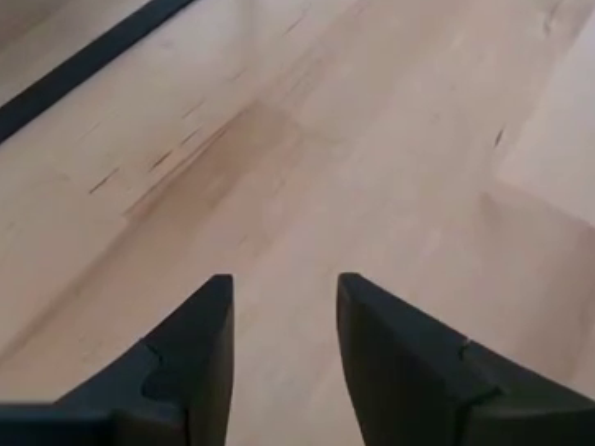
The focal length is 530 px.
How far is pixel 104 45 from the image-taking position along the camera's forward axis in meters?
0.23

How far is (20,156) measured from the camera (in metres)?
0.19

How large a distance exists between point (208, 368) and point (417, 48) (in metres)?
0.20

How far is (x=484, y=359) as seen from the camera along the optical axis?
0.234 feet

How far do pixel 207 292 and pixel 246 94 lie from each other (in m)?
0.14

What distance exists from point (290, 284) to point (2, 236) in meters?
0.10

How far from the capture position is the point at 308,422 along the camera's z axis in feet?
0.49

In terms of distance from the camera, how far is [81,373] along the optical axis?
15.0 centimetres

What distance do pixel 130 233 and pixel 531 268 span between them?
133 millimetres

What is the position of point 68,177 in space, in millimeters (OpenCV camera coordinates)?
(-84, -17, 187)

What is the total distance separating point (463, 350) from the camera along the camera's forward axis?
0.243ft

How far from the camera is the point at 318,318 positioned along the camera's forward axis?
16.6 cm

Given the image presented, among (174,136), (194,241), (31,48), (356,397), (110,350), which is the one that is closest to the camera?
(356,397)

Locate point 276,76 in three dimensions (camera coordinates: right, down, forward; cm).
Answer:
(-1.0, -6.2, 22.3)

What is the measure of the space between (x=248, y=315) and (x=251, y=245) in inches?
0.99

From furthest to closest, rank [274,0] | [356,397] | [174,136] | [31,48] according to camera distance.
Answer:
1. [274,0]
2. [31,48]
3. [174,136]
4. [356,397]

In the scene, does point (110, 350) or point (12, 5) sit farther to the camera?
point (12, 5)

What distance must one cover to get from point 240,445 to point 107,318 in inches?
2.17

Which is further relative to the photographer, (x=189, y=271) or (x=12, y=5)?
(x=12, y=5)

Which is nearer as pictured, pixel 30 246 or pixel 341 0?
pixel 30 246

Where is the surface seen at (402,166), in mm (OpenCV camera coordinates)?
(38, -21, 201)

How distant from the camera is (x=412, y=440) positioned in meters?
0.07

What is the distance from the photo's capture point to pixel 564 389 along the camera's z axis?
0.07m
